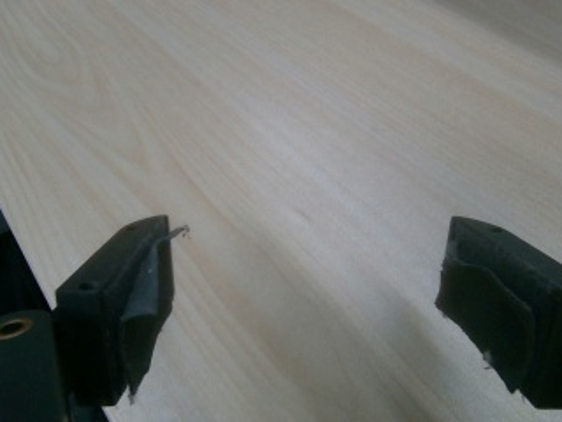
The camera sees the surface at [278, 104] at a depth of 19 centimeters.
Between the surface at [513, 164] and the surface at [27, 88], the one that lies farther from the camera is the surface at [27, 88].
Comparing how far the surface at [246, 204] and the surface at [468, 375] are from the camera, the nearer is the surface at [468, 375].
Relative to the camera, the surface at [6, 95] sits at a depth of 23 centimeters.
